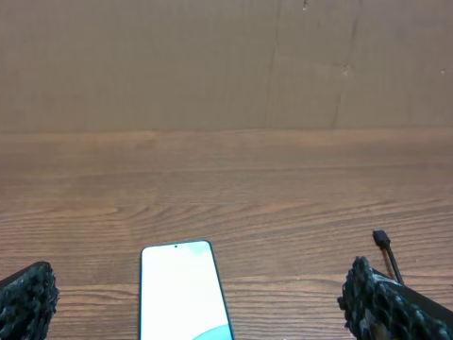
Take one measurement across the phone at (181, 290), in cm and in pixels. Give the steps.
True size ≈ 7.4 cm
Opposite edges: (141, 290), (222, 290)
Apparent size = 222 − 141 = 81 px
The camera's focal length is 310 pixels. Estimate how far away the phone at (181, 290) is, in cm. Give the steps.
Depth = focal length × true size ÷ apparent size = 310 × 7.4 ÷ 81 = 28.3 cm
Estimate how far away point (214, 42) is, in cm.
54.9
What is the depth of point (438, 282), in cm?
29.9
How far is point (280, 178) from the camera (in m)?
0.466
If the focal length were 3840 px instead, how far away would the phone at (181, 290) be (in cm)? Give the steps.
Depth = focal length × true size ÷ apparent size = 3840 × 7.4 ÷ 81 = 350.8 cm
